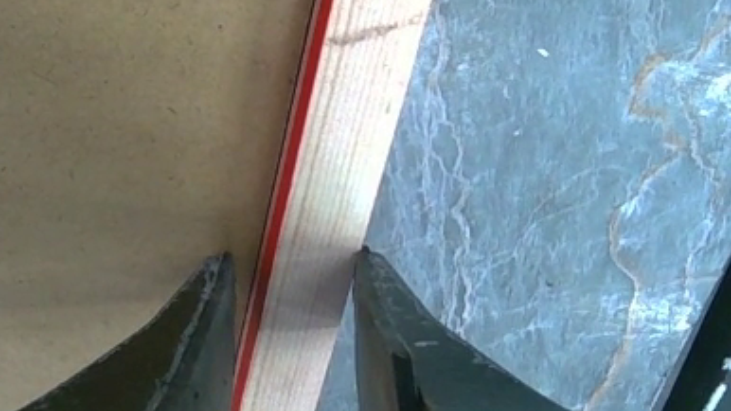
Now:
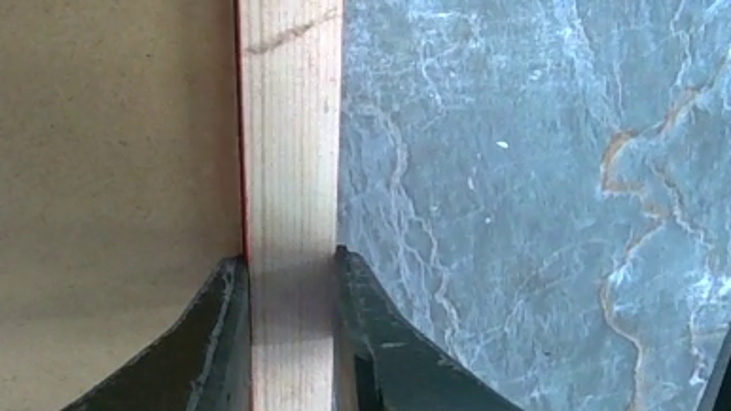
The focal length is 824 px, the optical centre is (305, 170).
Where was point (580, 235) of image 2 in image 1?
[600, 160]
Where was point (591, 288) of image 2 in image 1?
[602, 218]
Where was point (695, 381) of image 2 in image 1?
[682, 326]
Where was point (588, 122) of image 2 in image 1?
[626, 38]
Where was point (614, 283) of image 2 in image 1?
[624, 214]
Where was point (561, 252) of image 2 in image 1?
[580, 176]
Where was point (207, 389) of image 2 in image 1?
on the gripper
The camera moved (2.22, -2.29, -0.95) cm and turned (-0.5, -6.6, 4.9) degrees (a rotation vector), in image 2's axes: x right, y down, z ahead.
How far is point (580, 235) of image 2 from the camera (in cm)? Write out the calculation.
Match in image 1: (600, 160)
Lens distortion: small
Corrected for the turn = (600, 160) rotated by (0.5, 6.6, -4.9) degrees = (710, 122)
Disparity in x = 710 - 580 = 130 px
Pixels from centre = 710 - 305 = 405 px
Depth = (focal length * move right - pixels from centre * move ahead) / disparity = (824 * 2.22 - 405 * (-0.95)) / 130 = (1829.28 - (-384.75)) / 130 = 2214.03 / 130 = 17.0 cm
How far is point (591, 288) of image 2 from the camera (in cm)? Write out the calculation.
Match in image 1: (602, 218)
Lens distortion: small
Corrected for the turn = (602, 218) rotated by (0.5, 6.6, -4.9) degrees = (717, 182)
Disparity in x = 717 - 591 = 126 px
Pixels from centre = 717 - 305 = 412 px
Depth = (focal length * move right - pixels from centre * move ahead) / disparity = (824 * 2.22 - 412 * (-0.95)) / 126 = (1829.28 - (-391.4)) / 126 = 2220.68 / 126 = 17.6 cm
